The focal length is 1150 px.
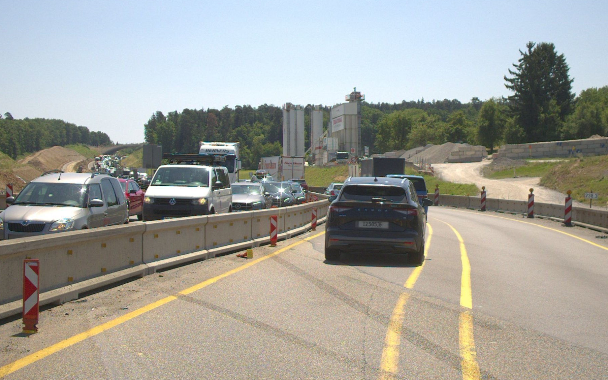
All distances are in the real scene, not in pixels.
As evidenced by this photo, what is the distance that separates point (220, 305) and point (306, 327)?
2313 millimetres

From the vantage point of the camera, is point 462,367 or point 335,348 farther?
point 335,348

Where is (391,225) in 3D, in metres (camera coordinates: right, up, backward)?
(1.54, -0.62, -20.30)

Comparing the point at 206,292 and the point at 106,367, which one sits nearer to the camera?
the point at 106,367

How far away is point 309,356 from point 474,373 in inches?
58.7

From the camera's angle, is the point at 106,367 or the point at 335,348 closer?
the point at 106,367

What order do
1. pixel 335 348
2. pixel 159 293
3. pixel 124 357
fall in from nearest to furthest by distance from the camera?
1. pixel 124 357
2. pixel 335 348
3. pixel 159 293

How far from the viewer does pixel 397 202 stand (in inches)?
797

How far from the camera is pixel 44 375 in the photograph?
8751 millimetres

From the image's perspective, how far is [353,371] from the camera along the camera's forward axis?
9101mm

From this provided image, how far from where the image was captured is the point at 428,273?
63.5 ft

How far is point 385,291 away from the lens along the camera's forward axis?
15830 mm

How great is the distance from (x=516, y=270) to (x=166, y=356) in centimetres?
1223

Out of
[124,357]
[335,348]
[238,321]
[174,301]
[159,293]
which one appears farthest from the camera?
[159,293]

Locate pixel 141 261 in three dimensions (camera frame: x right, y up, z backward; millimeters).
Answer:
(-2360, -1039, -16808)

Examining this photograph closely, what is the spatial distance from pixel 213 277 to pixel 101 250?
2.86 m

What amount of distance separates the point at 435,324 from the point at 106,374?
4.45m

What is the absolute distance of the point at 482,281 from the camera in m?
18.1

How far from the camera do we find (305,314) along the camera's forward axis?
12945 millimetres

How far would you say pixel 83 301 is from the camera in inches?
548

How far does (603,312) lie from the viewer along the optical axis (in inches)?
550

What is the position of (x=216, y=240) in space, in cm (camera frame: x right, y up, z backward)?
(-166, -94, -2185)

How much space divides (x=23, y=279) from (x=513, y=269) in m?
11.0
